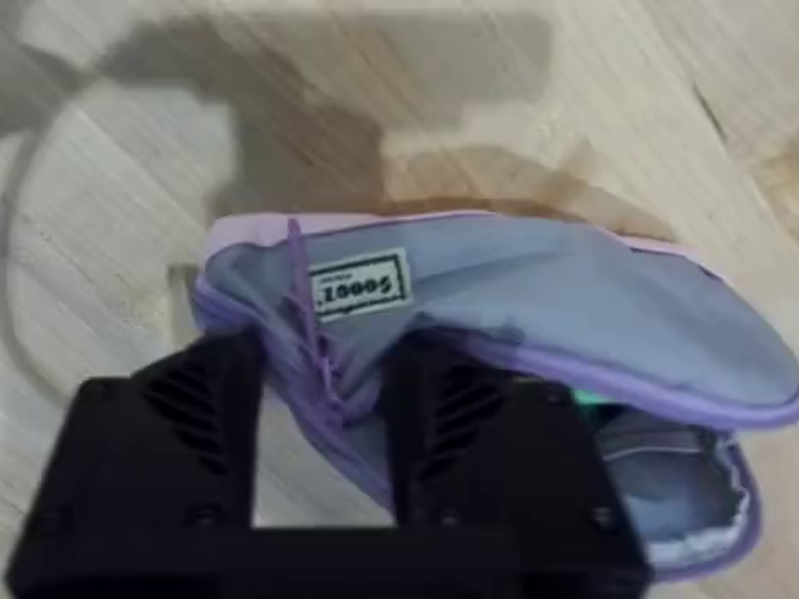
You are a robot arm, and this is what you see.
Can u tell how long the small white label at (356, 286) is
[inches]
1.3 inches or so.
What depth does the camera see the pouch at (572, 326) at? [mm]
197 millimetres.
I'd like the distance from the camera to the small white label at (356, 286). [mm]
About 213 millimetres from the camera.
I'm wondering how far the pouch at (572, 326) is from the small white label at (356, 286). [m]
They're about 0.070 metres apart.
